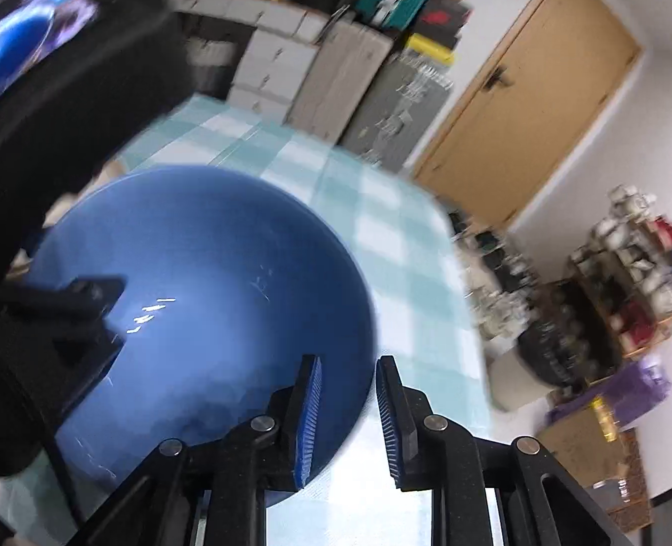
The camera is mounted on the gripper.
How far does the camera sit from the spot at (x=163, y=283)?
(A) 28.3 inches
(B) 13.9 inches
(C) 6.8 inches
C
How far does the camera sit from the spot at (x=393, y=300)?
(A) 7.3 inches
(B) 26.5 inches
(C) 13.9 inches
C
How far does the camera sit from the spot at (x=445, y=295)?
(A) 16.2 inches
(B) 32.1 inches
A
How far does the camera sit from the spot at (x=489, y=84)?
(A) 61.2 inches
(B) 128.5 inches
A
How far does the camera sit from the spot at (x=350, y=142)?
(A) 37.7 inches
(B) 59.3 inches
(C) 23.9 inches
B
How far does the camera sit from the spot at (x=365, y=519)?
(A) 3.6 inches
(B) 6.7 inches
B
